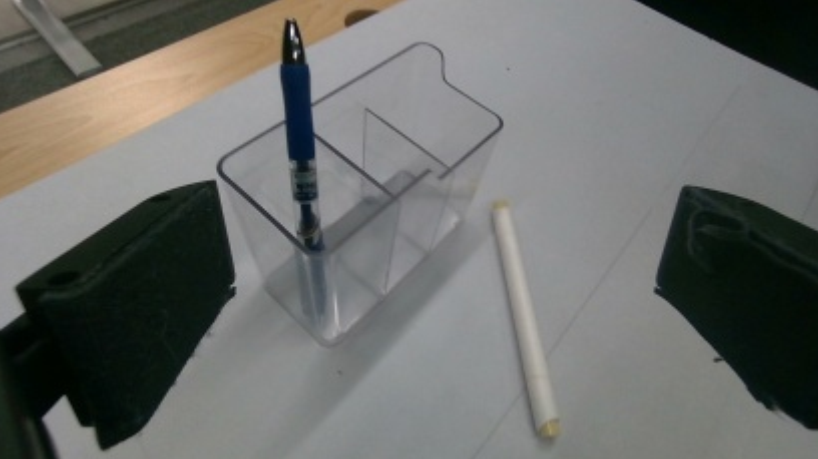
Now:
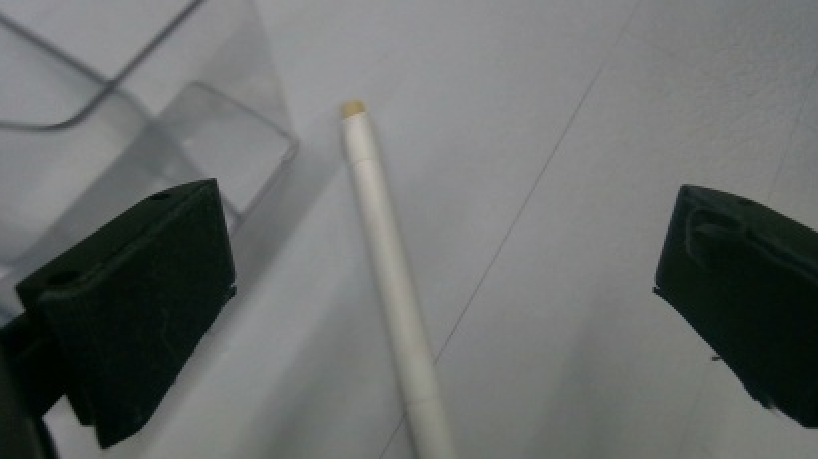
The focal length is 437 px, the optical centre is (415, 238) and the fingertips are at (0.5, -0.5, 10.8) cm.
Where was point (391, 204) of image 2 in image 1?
[522, 259]
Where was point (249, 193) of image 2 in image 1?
[433, 242]
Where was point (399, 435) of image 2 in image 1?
[519, 402]
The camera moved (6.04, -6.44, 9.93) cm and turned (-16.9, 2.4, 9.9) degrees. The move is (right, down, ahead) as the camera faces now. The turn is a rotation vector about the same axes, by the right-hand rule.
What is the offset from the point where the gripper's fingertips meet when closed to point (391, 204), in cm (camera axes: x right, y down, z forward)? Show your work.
In image 1: (522, 259)
Lens distortion: small
Without the rotation = (522, 259) rotated by (16.9, -2.4, -9.9) degrees = (497, 111)
Disparity in x = 497 - 391 = 106 px
Pixels from centre = 497 - 415 = 82 px
Depth = (focal length * move right - pixels from centre * move ahead) / disparity = (437 * 6.04 - 82 * 9.93) / 106 = (2639.48 - 814.26) / 106 = 1825.22 / 106 = 17.2 cm
Right of the camera = (x - centre x) * depth / focal length = (391 - 415) * 17.2 / 437 = -0.9 cm
Down from the camera = (y - centre y) * depth / focal length = (204 - 238) * 17.2 / 437 = -1.3 cm
Offset = (right, down, depth) - fingertips = (-0.9, -1.3, 17.2) - (0.5, -0.5, 10.8) = (-1.4, -0.8, 6.4) cm
Between the fingers? no
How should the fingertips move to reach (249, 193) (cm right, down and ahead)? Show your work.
In image 1: (433, 242)
Lens distortion: small
Without the rotation = (433, 242) rotated by (16.9, -2.4, -9.9) degrees = (404, 109)
Disparity in x = 404 - 249 = 155 px
Pixels from centre = 404 - 415 = -11 px
Depth = (focal length * move right - pixels from centre * move ahead) / disparity = (437 * 6.04 - (-11) * 9.93) / 155 = (2639.48 - (-109.23)) / 155 = 2748.71 / 155 = 17.7 cm
Right of the camera = (x - centre x) * depth / focal length = (249 - 415) * 17.7 / 437 = -6.7 cm
Down from the camera = (y - centre y) * depth / focal length = (193 - 238) * 17.7 / 437 = -1.8 cm
Offset = (right, down, depth) - fingertips = (-6.7, -1.8, 17.7) - (0.5, -0.5, 10.8) = (-7.2, -1.3, 6.9) cm
Between the fingers? no
